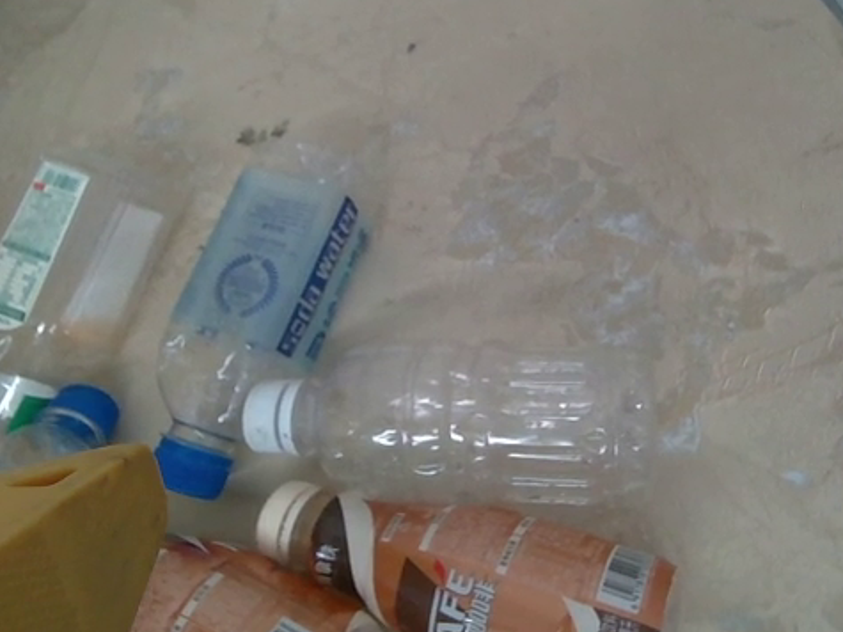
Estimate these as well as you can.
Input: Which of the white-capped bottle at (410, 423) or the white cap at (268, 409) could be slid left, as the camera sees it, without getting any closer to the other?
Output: The white cap
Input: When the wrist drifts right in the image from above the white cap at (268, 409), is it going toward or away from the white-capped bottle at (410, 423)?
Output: Toward
